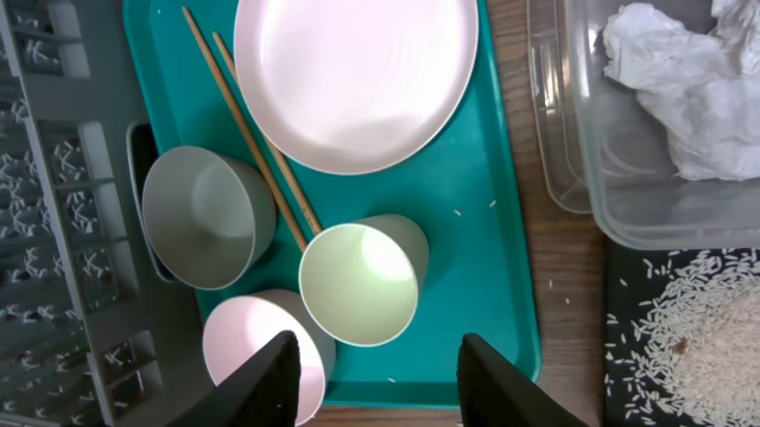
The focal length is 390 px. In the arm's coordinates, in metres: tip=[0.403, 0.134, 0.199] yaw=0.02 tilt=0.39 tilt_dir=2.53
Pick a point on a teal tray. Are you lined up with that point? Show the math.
Teal tray: pixel (457, 176)
Going straight down, the gripper lands at: (466, 207)
Gap right in the image: about -0.008 m
Gap up in the image: about 0.023 m
Image right, in the arm's axes = (cos(yaw), sin(yaw)) = (cos(0.02), sin(0.02)) = (1.000, 0.020)
Image up, in the arm's axes = (-sin(yaw), cos(yaw)) = (-0.020, 1.000)
Move = gap right * image right + gap up * image up = -0.008 * (1.000, 0.020) + 0.023 * (-0.020, 1.000) = (-0.008, 0.023) m
Goal = tip + move = (0.403, 0.134) + (-0.008, 0.023) = (0.395, 0.157) m
Distance to move = sqrt((-0.008)^2 + 0.023^2) = 0.024 m
Lined up (within 0.02 m)? 0.024 >= 0.02, so no
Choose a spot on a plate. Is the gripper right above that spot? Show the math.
Plate: pixel (354, 67)
Going straight down, the gripper lands at: (466, 207)
Gap right in the image: about -0.087 m
Gap up in the image: about 0.103 m
Image right, in the arm's axes = (cos(yaw), sin(yaw)) = (cos(0.02), sin(0.02)) = (1.000, 0.020)
Image up, in the arm's axes = (-sin(yaw), cos(yaw)) = (-0.020, 1.000)
Move = gap right * image right + gap up * image up = -0.087 * (1.000, 0.020) + 0.103 * (-0.020, 1.000) = (-0.089, 0.101) m
Goal = tip + move = (0.403, 0.134) + (-0.089, 0.101) = (0.314, 0.235) m
Distance to move = sqrt((-0.089)^2 + 0.101^2) = 0.135 m
Lined up (within 0.02 m)? 0.135 >= 0.02, so no
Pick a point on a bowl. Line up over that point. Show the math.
Bowl: pixel (209, 218)
Going straight down, the gripper lands at: (466, 207)
Gap right in the image: about -0.239 m
Gap up in the image: about -0.026 m
Image right, in the arm's axes = (cos(yaw), sin(yaw)) = (cos(0.02), sin(0.02)) = (1.000, 0.020)
Image up, in the arm's axes = (-sin(yaw), cos(yaw)) = (-0.020, 1.000)
Move = gap right * image right + gap up * image up = -0.239 * (1.000, 0.020) + (-0.026) * (-0.020, 1.000) = (-0.238, -0.031) m
Goal = tip + move = (0.403, 0.134) + (-0.238, -0.031) = (0.165, 0.103) m
Distance to move = sqrt((-0.238)^2 + (-0.031)^2) = 0.240 m
Lined up before moving (within 0.02 m)? 0.240 >= 0.02, so no
